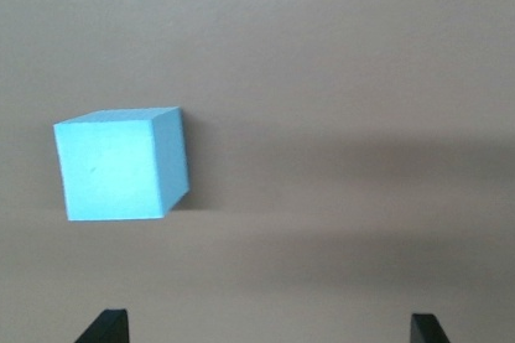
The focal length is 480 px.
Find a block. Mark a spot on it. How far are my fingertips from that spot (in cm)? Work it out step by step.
Where the fingertips would meet: pixel (273, 322), depth ~ 16.4 cm
Block: pixel (119, 165), depth ~ 28.1 cm
Ahead = object depth - fingertip depth = 28.1 - 16.4 = 11.7 cm
Right of the fingertips ~ -9.8 cm
Down from the fingertips ~ -5.0 cm
Distance = sqrt(ahead**2 + right**2 + down**2) = sqrt(11.7**2 + (-9.8)**2 + (-5.0)**2) = 16.1 cm
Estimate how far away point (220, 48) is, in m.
0.33
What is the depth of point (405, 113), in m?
0.33
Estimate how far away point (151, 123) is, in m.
0.28
